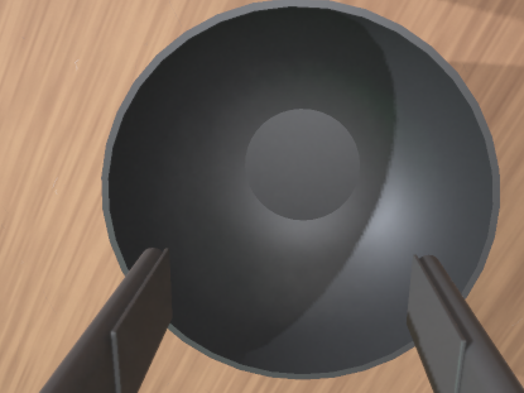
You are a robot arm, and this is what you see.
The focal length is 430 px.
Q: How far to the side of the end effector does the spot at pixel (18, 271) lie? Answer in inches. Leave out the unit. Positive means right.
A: -7.0
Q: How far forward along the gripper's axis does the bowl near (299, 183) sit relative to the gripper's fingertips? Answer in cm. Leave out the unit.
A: 13.7
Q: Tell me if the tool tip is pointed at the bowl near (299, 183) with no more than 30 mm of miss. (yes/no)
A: yes
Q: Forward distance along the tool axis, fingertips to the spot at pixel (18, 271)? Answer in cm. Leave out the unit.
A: 14.8
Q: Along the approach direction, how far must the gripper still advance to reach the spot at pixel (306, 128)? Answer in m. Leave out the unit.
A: 0.138
